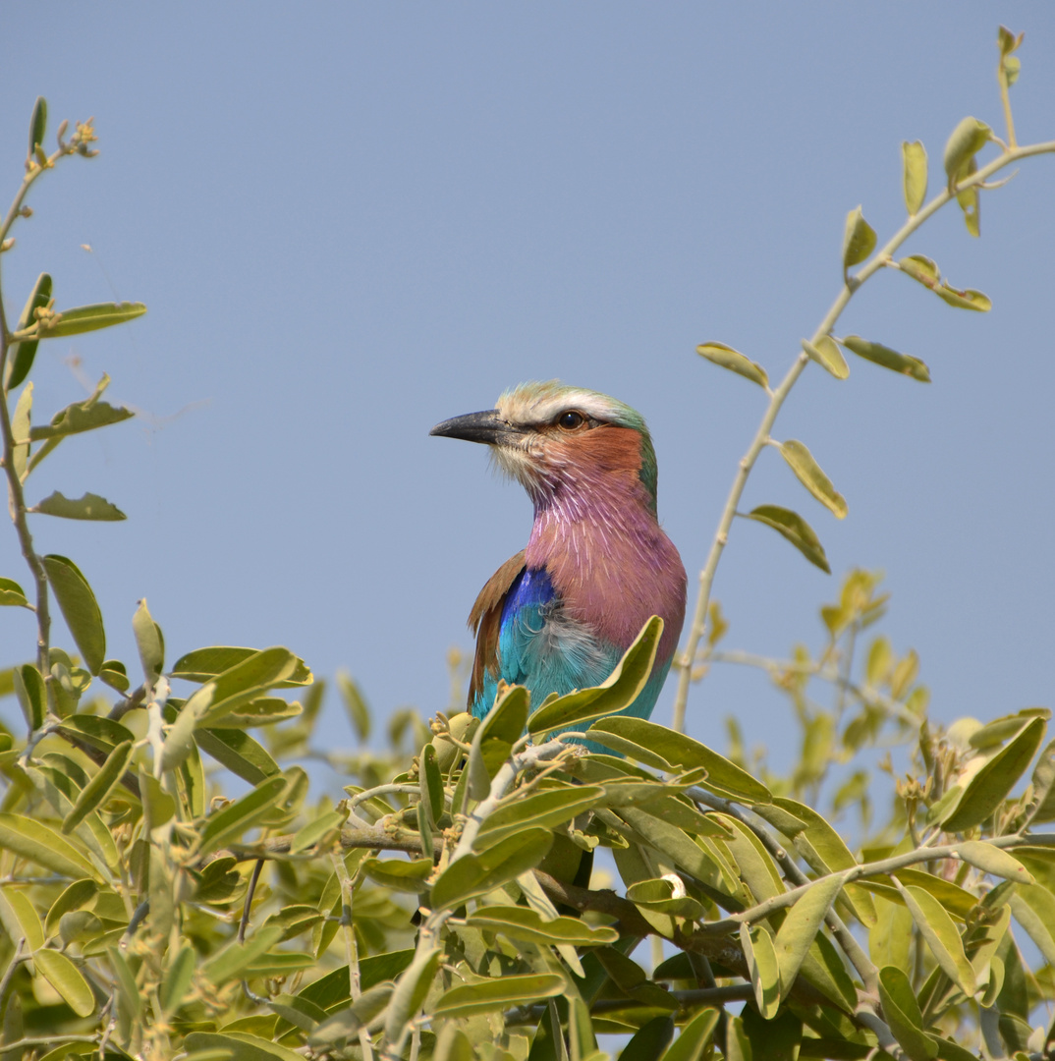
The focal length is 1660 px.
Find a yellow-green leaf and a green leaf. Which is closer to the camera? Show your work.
Yellow-green leaf: pixel (498, 994), depth ≈ 62.2 cm
Green leaf: pixel (686, 757), depth ≈ 69.5 cm
Compare the depths: 62.2 < 69.5
Answer: yellow-green leaf
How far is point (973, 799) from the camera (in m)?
0.709
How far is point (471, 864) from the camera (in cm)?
62.1
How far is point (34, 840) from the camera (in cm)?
68.7
